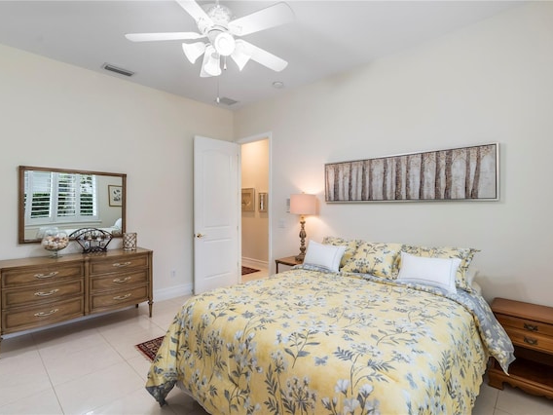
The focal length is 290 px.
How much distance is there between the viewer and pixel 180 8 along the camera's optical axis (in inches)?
91.9

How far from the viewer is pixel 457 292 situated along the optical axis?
2024mm

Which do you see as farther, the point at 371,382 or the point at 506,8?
the point at 506,8

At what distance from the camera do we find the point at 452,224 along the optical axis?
2608 millimetres

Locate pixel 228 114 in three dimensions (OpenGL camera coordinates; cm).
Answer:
(-78, 154, -485)

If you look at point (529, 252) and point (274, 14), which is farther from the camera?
point (529, 252)

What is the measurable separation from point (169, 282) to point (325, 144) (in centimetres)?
287

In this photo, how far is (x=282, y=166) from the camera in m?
4.14

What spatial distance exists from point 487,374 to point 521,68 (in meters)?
2.43

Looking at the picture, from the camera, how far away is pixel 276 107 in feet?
13.8

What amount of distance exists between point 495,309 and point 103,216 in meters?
4.02

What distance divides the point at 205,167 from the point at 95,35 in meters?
1.98

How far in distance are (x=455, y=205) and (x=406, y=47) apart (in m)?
1.64

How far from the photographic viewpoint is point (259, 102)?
174 inches

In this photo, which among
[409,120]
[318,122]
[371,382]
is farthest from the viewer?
[318,122]

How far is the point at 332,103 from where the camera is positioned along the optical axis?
11.6 ft

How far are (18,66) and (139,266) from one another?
2.36 meters

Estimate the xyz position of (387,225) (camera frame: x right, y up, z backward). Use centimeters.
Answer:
(119, -19, -306)

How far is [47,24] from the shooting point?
2642 mm

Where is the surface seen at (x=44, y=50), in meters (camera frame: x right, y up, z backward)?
(-2.34, 1.59, -3.07)

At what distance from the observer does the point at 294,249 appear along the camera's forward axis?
397 cm

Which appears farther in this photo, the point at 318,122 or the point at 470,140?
the point at 318,122

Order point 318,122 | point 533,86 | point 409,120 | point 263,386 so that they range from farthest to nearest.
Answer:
1. point 318,122
2. point 409,120
3. point 533,86
4. point 263,386
